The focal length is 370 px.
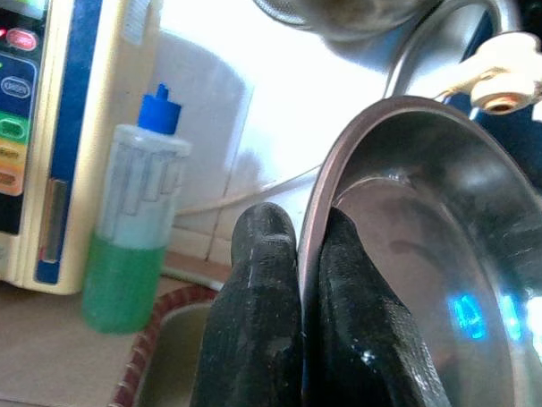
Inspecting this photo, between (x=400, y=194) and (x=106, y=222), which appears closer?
(x=400, y=194)

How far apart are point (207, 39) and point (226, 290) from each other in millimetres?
411

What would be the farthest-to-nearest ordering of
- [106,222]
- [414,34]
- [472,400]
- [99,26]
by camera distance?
[414,34]
[106,222]
[99,26]
[472,400]

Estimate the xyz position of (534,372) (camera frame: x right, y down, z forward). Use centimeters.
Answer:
(12.6, 8.1, 17.2)

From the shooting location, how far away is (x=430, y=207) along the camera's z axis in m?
0.186

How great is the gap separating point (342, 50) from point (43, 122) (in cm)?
33.2

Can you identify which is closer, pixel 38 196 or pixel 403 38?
pixel 38 196

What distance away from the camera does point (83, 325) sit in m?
0.293

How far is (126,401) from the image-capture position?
24.6 cm

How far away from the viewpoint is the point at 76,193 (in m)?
0.269

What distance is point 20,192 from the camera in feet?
0.863

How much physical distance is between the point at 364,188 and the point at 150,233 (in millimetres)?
184

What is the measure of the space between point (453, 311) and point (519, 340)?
0.124 ft

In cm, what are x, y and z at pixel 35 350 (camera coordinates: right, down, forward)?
(-16.9, 10.5, 25.6)

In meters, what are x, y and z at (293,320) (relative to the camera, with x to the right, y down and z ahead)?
(0.004, 0.020, 0.060)

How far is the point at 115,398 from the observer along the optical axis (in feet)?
0.794

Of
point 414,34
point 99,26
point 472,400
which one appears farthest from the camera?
point 414,34

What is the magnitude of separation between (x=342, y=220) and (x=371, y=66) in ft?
1.333

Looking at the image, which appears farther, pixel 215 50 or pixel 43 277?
pixel 215 50

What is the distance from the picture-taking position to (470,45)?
43.2 cm

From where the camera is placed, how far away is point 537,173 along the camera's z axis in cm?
46.4

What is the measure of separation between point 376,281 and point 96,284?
0.890 feet

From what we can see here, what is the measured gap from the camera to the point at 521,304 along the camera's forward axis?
0.601 ft
